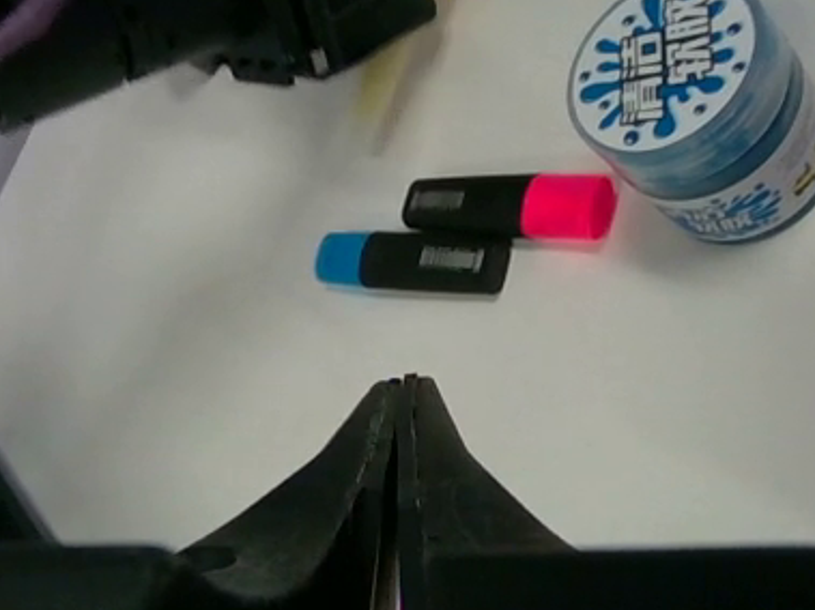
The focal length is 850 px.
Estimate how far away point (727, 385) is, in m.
0.28
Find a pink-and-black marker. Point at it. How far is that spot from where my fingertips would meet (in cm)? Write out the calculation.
Where the fingertips would meet: pixel (404, 397), depth ~ 14.9 cm
Pink-and-black marker: pixel (542, 207), depth ~ 33.0 cm
Ahead = object depth - fingertip depth = 33.0 - 14.9 = 18.1 cm
Right of the fingertips ~ 4.7 cm
Down from the fingertips ~ -5.0 cm
Straight-line distance = sqrt(ahead**2 + right**2 + down**2) = sqrt(18.1**2 + 4.7**2 + (-5.0)**2) = 19.4 cm
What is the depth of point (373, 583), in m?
0.04
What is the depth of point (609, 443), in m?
0.30
